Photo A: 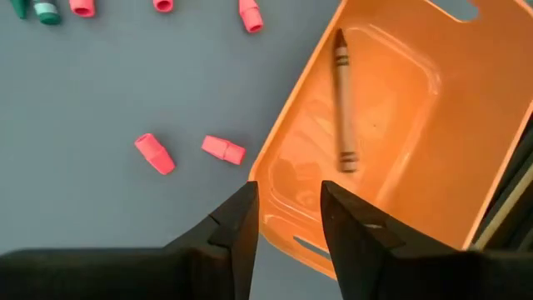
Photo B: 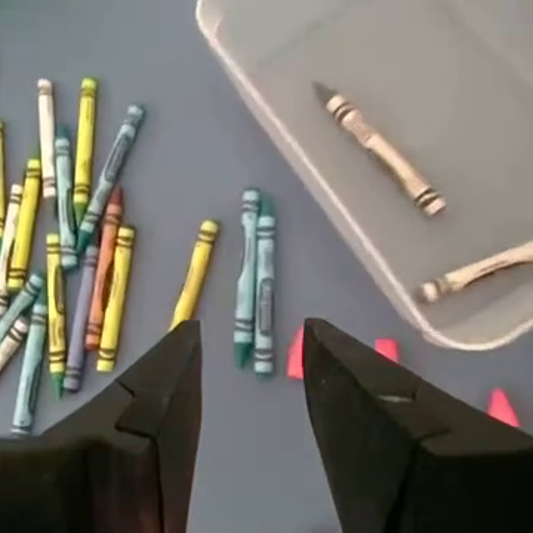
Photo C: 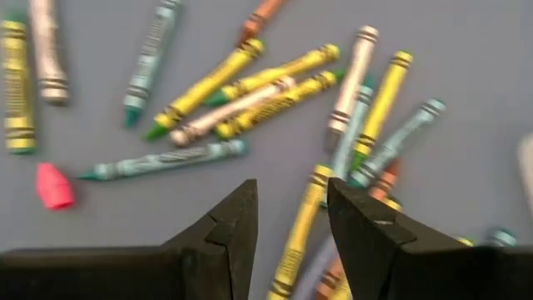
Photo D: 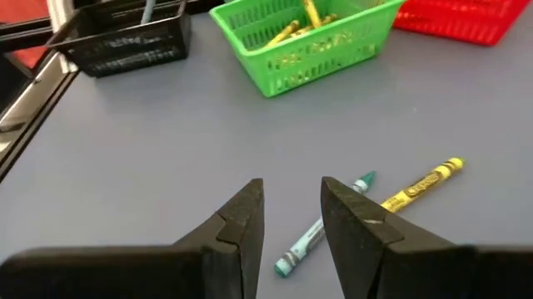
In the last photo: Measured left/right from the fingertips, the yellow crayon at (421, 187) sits 86 mm right.
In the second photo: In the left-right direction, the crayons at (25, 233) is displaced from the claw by 117 mm left.
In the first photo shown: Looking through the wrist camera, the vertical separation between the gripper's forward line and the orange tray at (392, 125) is 7 mm up.
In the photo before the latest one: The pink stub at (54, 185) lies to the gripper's left.
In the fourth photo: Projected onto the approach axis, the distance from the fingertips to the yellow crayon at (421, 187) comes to 54 mm.
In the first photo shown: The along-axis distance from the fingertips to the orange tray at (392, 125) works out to 77 mm.
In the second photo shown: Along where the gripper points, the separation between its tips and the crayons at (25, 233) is 172 mm.
